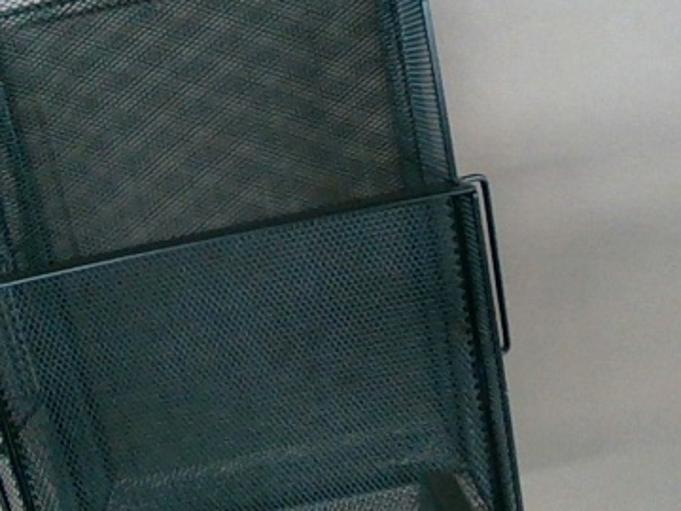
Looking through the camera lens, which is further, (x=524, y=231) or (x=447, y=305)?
(x=524, y=231)

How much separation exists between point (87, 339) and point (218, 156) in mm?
148

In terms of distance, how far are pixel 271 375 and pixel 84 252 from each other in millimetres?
148

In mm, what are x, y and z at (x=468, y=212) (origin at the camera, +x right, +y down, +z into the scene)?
(57, -20, 341)

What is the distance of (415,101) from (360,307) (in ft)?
0.493

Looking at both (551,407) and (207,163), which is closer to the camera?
(207,163)

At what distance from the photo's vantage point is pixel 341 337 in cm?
49.1

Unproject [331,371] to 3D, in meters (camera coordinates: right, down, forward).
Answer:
(-0.007, 0.077, 0.495)

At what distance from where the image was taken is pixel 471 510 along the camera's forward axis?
0.449ft

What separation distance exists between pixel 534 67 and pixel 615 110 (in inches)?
2.38

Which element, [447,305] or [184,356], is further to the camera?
[184,356]

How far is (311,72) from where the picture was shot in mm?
453

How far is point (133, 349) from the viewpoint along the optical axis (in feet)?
1.561

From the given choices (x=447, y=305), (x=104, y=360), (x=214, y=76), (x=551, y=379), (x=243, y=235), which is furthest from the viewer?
(x=551, y=379)

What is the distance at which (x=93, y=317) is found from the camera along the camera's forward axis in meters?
0.467

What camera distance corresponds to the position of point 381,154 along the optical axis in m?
0.471

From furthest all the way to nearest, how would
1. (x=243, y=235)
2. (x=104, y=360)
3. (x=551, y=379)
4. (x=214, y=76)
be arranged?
(x=551, y=379)
(x=104, y=360)
(x=214, y=76)
(x=243, y=235)

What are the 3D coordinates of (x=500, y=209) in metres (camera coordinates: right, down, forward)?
(0.103, -0.031, 0.489)

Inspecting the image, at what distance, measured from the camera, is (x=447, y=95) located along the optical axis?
0.468 metres

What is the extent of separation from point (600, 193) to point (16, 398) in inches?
14.86

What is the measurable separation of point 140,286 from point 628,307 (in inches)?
12.82

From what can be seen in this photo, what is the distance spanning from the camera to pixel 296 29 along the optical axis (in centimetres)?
44.6

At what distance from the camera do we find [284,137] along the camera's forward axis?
461 millimetres
